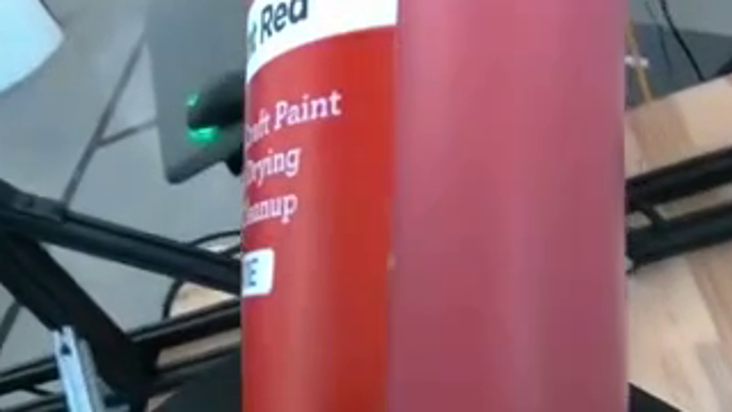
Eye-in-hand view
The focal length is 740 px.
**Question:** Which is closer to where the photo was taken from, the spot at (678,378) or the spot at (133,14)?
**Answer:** The spot at (678,378).

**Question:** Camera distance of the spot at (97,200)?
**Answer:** 9.1 ft.

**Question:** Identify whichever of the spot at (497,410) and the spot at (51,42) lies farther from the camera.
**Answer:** The spot at (51,42).

